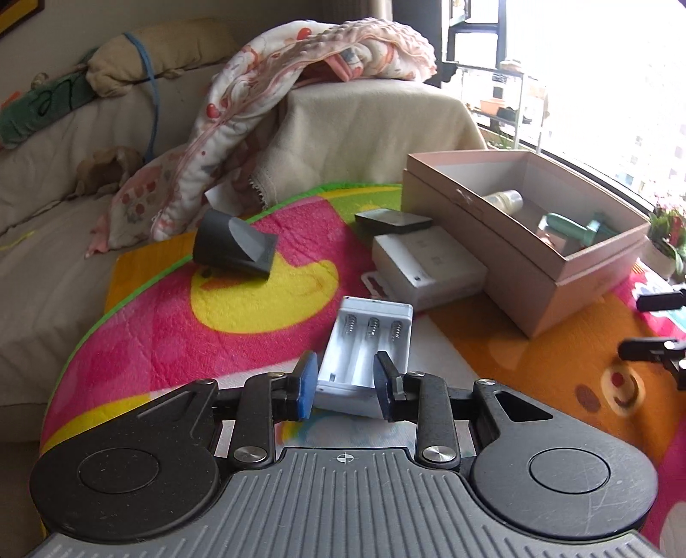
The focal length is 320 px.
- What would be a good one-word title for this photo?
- Gripper
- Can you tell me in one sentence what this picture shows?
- A gripper with two blue-tipped fingers reaches towards a white battery holder on a table with a colourful cover, with a pink box and a few other items nearby.
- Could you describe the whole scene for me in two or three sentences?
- A table with a bright, cartoon-patterned cover stands in a room beside a sunny window, holding a pink open box, some white items and a dark cylindrical piece. Behind it is a sofa draped in pale covers, with a patterned blanket heaped over one arm. A black and grey gripper fills the bottom of the view.
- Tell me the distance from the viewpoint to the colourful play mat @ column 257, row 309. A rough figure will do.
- 0.23 m
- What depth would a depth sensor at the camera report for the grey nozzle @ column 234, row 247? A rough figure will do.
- 0.25 m
